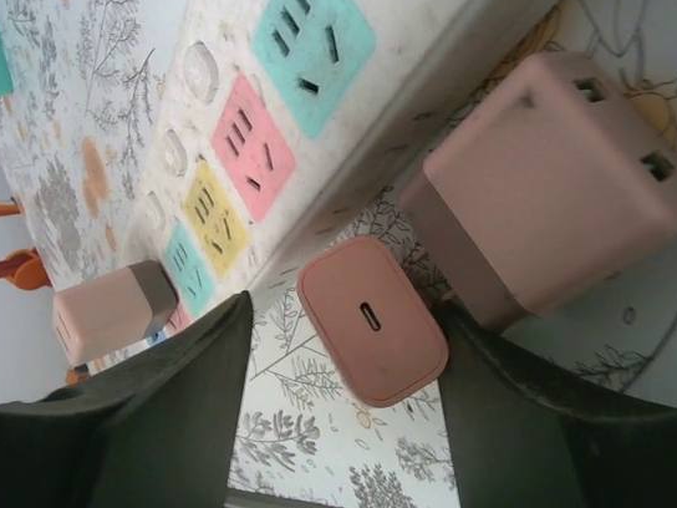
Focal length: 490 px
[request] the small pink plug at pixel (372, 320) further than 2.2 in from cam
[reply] yep
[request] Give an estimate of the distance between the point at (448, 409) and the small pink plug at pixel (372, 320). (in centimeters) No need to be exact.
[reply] 3
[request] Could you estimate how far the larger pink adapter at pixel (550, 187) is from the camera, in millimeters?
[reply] 85
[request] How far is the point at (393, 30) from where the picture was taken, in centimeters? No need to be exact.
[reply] 9
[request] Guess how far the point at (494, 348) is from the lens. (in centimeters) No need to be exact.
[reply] 10
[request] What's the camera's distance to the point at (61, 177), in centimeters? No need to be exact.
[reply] 44
